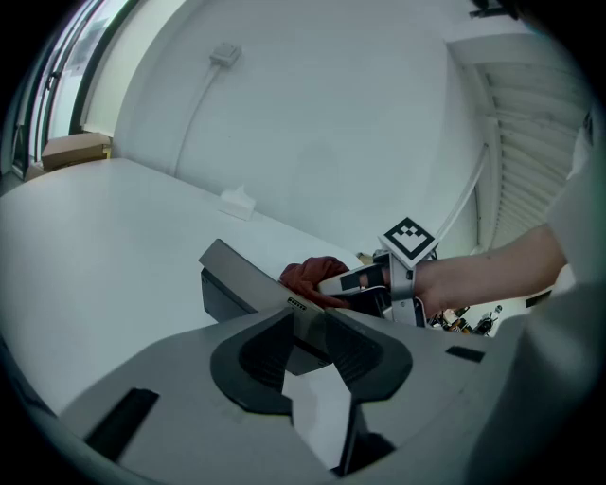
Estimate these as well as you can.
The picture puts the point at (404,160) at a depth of 60.8 centimetres.
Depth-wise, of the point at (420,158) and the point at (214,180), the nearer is the point at (214,180).
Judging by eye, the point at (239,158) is 46.5 centimetres from the camera.
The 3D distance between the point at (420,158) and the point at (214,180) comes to 106.2 centimetres.
